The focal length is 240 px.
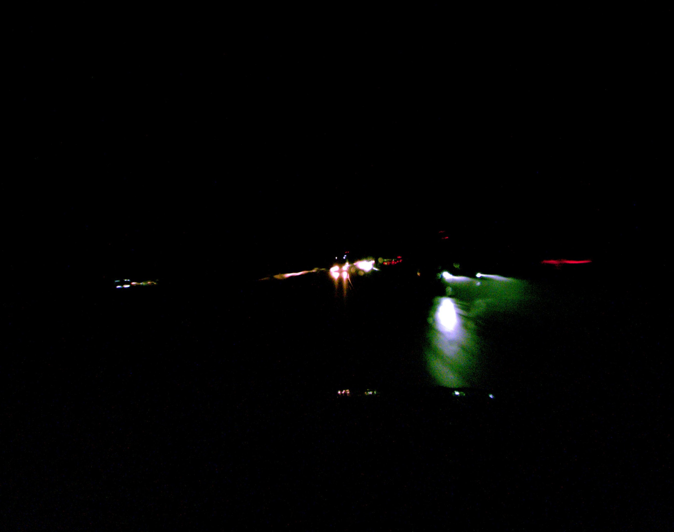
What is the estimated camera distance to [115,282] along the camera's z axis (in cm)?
2459

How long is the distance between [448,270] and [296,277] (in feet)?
77.4

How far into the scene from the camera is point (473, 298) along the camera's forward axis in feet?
35.7

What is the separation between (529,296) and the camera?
11106 millimetres

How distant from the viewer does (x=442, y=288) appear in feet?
48.6

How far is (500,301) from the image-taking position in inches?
396

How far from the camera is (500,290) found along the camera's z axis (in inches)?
563

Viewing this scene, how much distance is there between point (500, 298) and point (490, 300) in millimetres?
937

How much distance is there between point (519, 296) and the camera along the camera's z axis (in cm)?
1134

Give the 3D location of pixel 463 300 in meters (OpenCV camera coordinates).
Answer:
(5.69, 1.43, 10.76)

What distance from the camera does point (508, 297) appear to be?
11.5m

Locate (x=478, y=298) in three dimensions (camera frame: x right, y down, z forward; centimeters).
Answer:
(653, 137, 1099)

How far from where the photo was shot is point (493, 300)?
1023 centimetres

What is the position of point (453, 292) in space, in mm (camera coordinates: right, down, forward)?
(6404, 1344, 13126)

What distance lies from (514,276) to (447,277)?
343 centimetres
